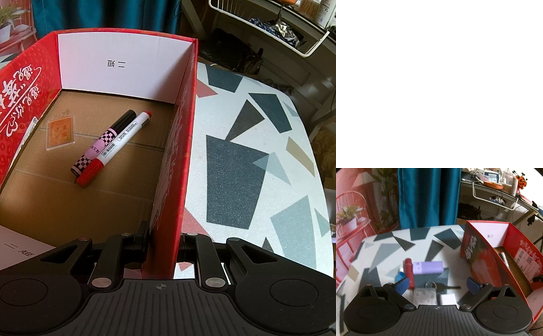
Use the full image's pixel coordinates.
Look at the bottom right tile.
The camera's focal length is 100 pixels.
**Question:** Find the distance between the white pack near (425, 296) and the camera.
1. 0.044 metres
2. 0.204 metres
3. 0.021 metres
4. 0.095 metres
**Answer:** 2

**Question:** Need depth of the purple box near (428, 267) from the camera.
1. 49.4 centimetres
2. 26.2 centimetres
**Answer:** 2

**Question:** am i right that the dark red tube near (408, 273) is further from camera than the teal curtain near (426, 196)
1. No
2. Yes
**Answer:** 1

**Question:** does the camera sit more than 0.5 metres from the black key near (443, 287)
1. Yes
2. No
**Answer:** 2

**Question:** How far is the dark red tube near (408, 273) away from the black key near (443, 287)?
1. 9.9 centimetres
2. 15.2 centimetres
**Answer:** 1

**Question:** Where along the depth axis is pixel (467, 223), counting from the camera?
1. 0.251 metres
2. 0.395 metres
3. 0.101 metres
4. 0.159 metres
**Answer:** 1

